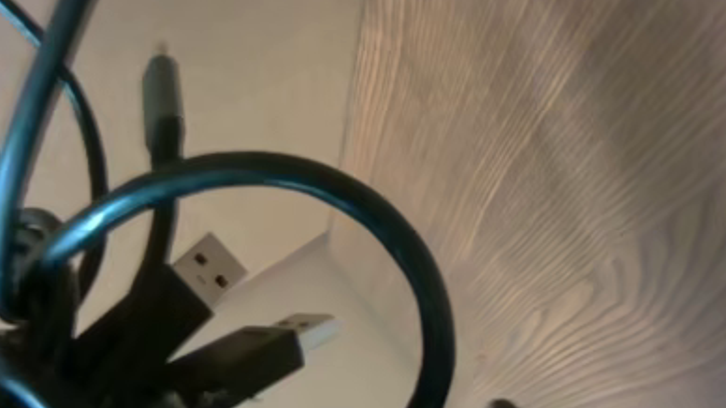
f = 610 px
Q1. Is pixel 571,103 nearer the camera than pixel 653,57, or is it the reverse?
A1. Pixel 653,57

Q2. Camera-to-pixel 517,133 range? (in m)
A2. Approx. 0.399 metres

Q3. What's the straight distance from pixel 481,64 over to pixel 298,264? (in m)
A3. Approx. 0.560 metres

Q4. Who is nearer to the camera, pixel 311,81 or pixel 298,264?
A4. Pixel 311,81

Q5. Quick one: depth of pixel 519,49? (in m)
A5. Approx. 0.355 metres

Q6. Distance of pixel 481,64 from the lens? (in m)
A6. Approx. 0.388 metres

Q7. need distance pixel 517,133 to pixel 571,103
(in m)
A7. Approx. 0.057 metres

